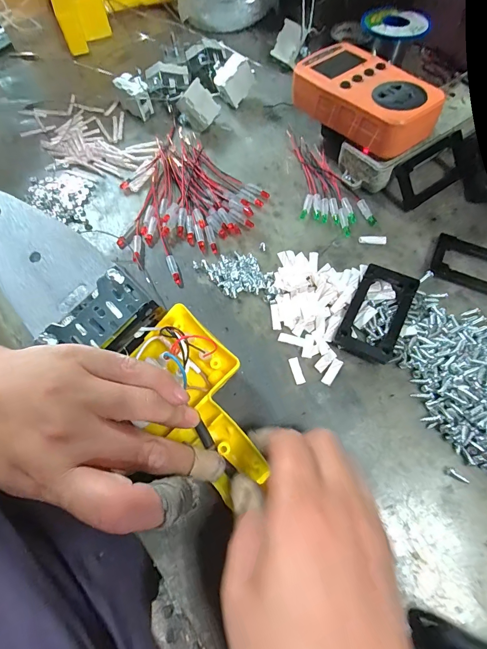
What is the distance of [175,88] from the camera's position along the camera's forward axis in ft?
1.167

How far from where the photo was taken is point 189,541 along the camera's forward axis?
204 mm

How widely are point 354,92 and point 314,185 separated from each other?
76mm

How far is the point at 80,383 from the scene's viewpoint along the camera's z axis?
164 millimetres

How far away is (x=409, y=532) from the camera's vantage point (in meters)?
0.202

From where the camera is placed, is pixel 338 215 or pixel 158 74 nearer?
pixel 338 215

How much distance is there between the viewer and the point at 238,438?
0.700ft

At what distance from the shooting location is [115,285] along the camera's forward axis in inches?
8.70

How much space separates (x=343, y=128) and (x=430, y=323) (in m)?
0.182

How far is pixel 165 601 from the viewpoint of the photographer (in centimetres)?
19.0

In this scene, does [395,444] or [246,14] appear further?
[246,14]

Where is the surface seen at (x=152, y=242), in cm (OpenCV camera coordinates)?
(-8.2, -7.5, 29.8)

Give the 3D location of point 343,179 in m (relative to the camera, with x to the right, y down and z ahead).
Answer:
(0.094, -0.136, 0.308)

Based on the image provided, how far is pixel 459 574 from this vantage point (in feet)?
0.624

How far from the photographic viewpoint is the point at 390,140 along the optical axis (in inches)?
10.29

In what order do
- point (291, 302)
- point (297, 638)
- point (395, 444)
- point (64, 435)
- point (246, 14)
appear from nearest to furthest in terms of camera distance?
point (297, 638)
point (64, 435)
point (395, 444)
point (291, 302)
point (246, 14)

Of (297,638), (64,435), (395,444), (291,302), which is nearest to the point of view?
(297,638)

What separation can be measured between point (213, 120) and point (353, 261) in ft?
0.702

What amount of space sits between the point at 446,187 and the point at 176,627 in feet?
1.281

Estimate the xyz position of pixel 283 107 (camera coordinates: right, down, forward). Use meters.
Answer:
(0.044, -0.240, 0.362)

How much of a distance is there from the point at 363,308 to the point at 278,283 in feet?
0.223

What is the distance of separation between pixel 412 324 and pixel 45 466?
0.245 m

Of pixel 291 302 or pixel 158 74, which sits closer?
pixel 291 302
